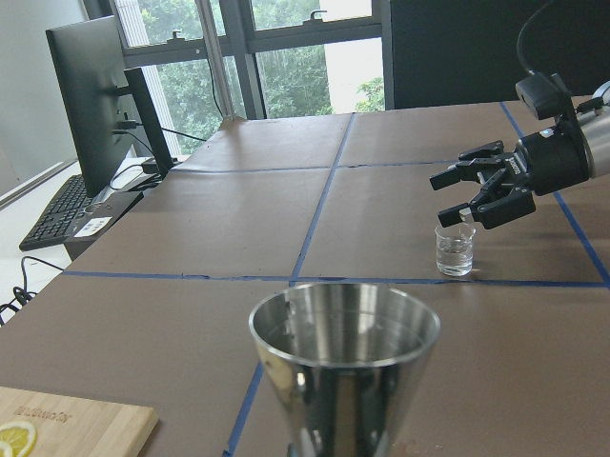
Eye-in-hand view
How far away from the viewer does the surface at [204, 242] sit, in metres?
0.759 m.
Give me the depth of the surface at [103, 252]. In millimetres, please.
Looks like 774 mm.
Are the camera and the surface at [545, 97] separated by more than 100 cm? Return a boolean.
false
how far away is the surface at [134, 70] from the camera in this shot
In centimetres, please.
Approximately 105.0 cm.
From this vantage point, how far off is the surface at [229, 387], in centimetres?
That's 47.8 cm.
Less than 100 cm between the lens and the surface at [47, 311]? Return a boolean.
true
